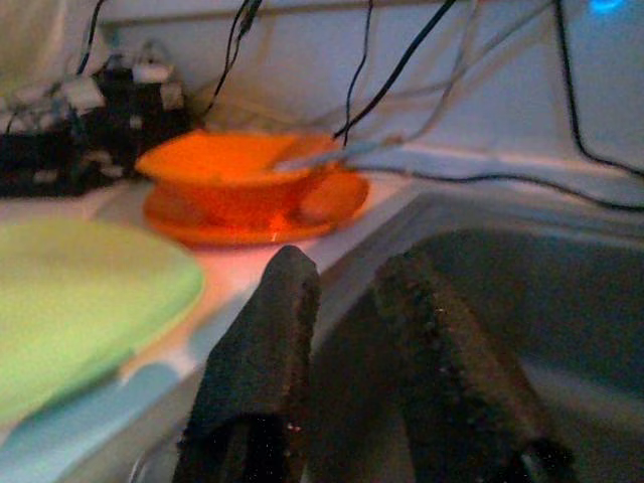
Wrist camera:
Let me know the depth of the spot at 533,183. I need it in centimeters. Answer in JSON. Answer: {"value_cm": 42.4}
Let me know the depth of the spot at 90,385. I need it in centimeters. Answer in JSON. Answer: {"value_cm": 18.4}
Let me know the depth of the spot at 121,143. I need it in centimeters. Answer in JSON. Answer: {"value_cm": 52.6}
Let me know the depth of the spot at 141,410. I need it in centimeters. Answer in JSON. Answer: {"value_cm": 17.0}
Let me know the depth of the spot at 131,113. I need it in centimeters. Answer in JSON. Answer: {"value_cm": 57.3}
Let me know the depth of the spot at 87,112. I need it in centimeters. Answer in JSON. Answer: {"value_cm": 56.5}
